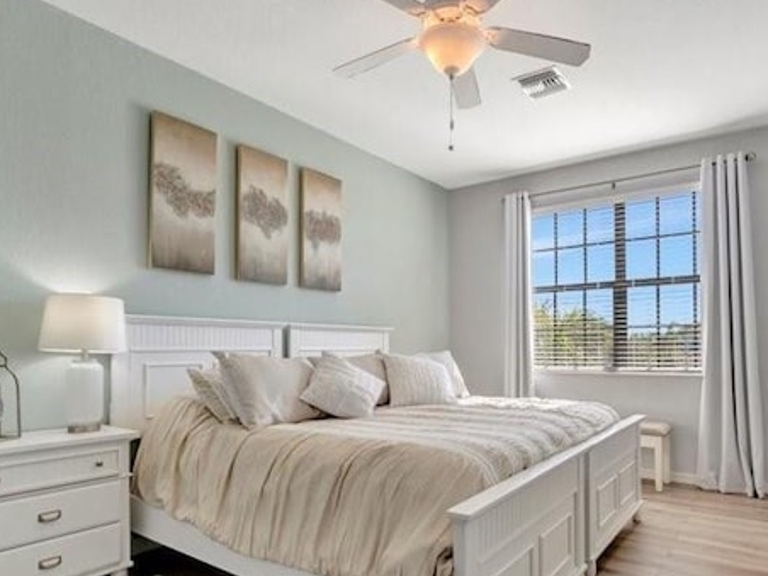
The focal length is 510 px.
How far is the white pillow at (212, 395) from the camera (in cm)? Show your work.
Edge pixels: (200, 367), (224, 423)
True size: about 28.2 cm
Apparent size = sqrt((224 - 200)^2 + (423 - 367)^2) = 61 px
Distance from the camera = focal length * true size / apparent size = 510 * 28.2 / 61 = 235.8 cm
